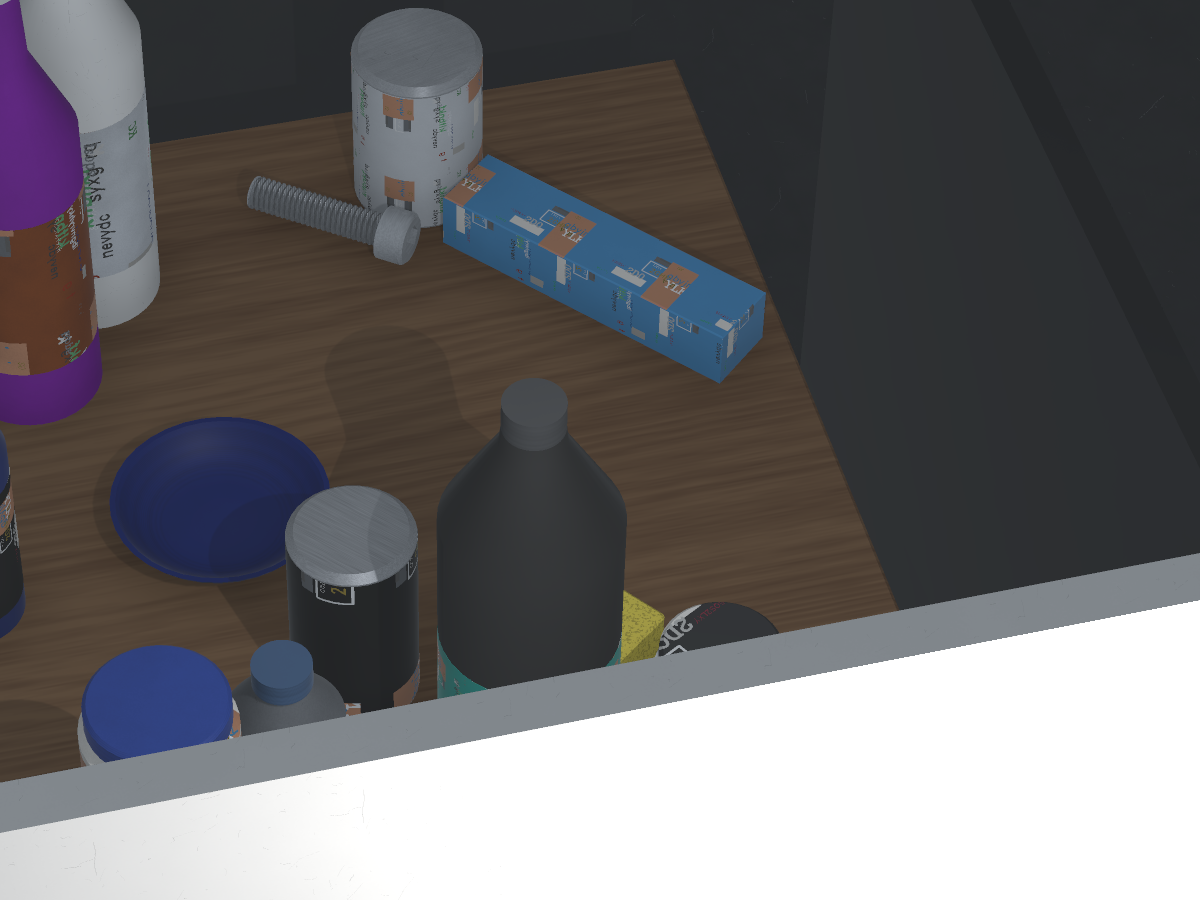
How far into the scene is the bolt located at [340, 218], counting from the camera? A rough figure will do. about 2.3 m
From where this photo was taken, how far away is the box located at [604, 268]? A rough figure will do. about 2.2 m
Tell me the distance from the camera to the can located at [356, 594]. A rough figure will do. about 2.0 m
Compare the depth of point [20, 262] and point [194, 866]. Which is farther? point [20, 262]
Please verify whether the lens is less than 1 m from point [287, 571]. no
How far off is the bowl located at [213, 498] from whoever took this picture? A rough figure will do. about 2.1 m
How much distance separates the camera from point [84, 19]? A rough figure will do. about 2.1 m
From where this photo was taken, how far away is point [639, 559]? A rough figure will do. about 2.1 m
